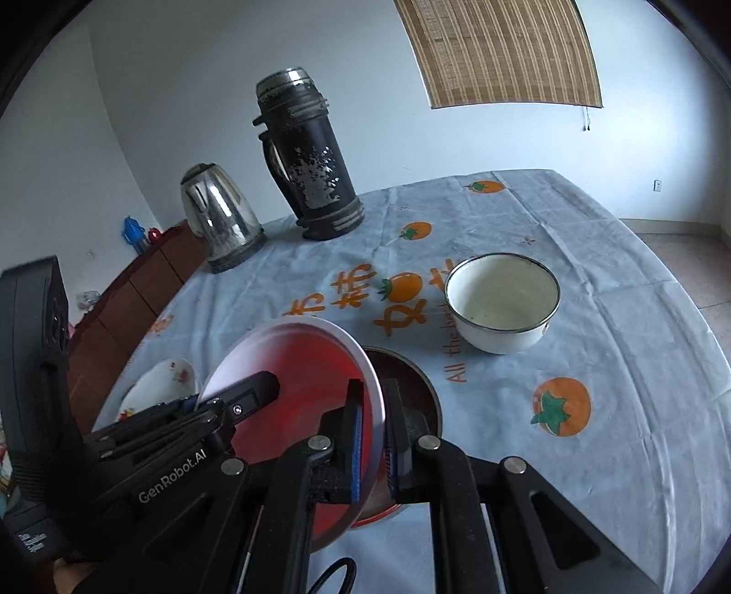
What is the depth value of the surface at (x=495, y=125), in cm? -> It's about 127.6 cm away.
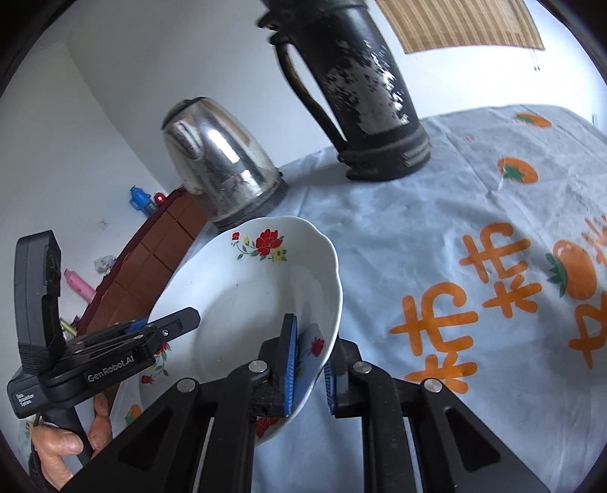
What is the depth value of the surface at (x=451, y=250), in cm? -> It's about 16.6 cm away.
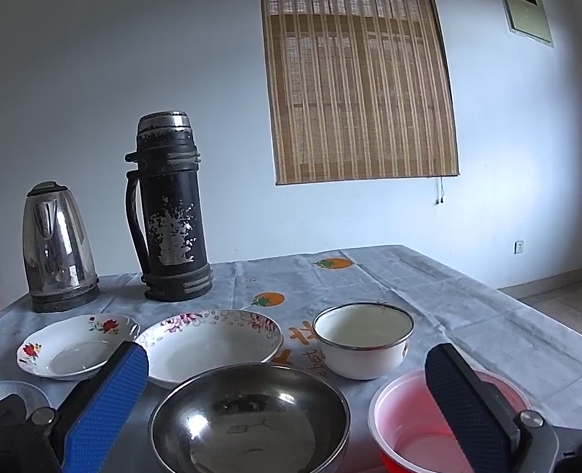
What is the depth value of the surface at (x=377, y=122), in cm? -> It's about 191.2 cm away.
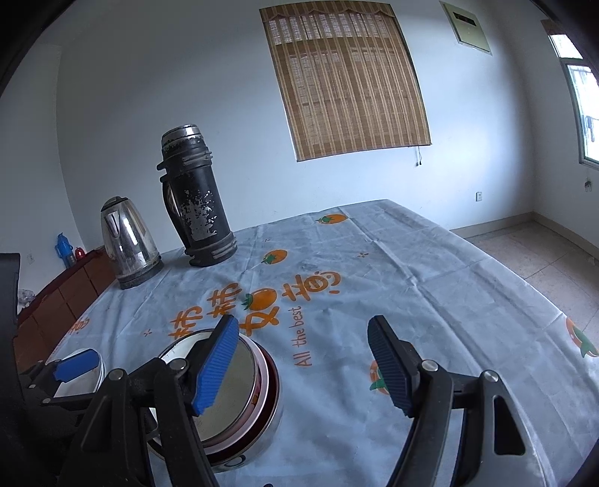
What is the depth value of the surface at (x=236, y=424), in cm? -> It's about 10.8 cm away.
